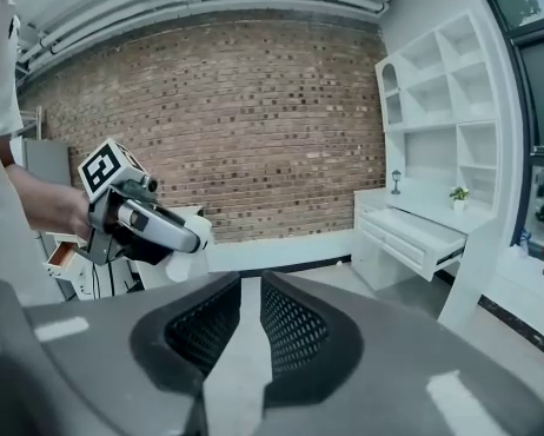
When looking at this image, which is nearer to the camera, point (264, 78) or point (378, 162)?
point (264, 78)

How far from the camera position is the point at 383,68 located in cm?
110.0

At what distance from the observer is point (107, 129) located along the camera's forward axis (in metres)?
1.130

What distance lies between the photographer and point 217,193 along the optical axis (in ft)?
4.815

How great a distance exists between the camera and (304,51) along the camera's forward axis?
1.168 meters

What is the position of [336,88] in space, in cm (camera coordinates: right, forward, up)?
(61.0, 131.3, 112.8)

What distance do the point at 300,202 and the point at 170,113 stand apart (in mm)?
1390

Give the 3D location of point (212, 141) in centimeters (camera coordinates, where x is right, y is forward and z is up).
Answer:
(-48.9, 132.6, 62.1)

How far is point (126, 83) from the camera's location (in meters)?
1.022

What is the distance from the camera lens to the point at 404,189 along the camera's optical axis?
138.1cm

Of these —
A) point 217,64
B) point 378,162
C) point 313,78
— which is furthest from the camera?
point 378,162

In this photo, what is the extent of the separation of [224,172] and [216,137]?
12.06 inches

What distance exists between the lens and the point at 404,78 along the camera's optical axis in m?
0.973

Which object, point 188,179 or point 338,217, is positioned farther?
point 338,217

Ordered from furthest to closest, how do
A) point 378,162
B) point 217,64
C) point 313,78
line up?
point 378,162
point 313,78
point 217,64

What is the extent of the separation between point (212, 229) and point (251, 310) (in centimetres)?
75.3

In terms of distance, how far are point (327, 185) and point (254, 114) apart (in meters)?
0.893

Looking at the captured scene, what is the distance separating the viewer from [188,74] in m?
1.108

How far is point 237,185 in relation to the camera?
1.468 meters

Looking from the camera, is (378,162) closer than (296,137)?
No

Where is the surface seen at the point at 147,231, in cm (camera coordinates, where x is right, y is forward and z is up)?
(-14.0, 17.7, -2.0)

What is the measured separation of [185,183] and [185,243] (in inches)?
55.45

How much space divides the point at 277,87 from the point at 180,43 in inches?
39.37
